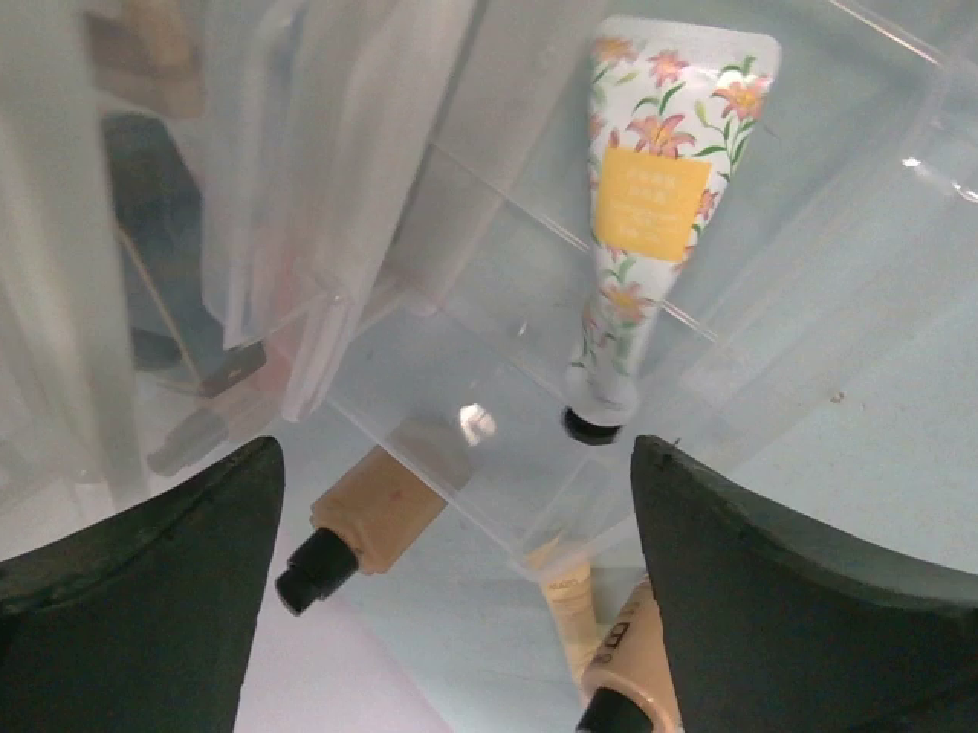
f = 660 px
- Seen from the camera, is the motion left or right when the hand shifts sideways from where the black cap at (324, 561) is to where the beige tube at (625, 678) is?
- Right.
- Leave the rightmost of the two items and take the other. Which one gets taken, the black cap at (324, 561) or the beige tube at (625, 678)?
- The black cap.
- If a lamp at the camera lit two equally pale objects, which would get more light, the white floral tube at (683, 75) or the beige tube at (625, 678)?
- The white floral tube.
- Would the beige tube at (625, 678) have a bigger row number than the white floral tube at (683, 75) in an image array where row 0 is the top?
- Yes.
